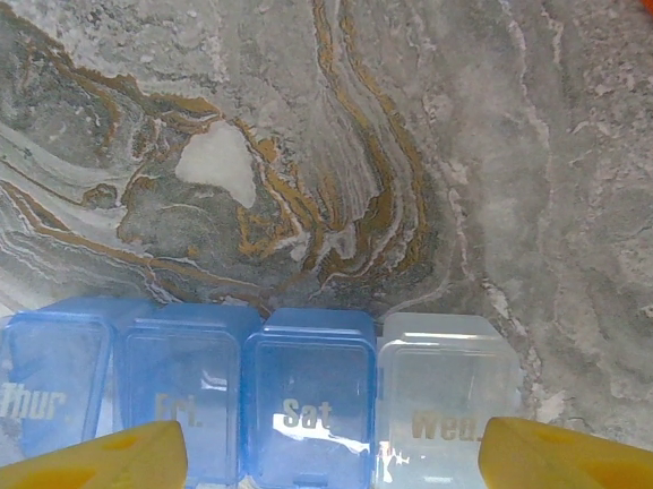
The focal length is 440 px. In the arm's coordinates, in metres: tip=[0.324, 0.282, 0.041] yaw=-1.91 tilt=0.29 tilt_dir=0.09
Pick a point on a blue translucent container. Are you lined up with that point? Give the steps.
Blue translucent container: at (185, 396)
Spot straight below the gripper: (338, 432)
Error right in the picture: about -0.034 m
Error up in the picture: about 0.008 m
Picture right, in the arm's axes = (cos(yaw), sin(yaw)) = (cos(-1.91), sin(-1.91)) = (-0.333, -0.943)
Picture up, in the arm's axes = (-sin(yaw), cos(yaw)) = (0.943, -0.333)
Move = error right * picture right + error up * picture up = -0.034 * (-0.333, -0.943) + 0.008 * (0.943, -0.333) = (0.019, 0.029) m
New position = tip + move = (0.324, 0.282) + (0.019, 0.029) = (0.343, 0.311) m
Length of the move = sqrt(0.019^2 + 0.029^2) = 0.035 m
Lined up (within 0.02 m)? 0.035 >= 0.02, so no
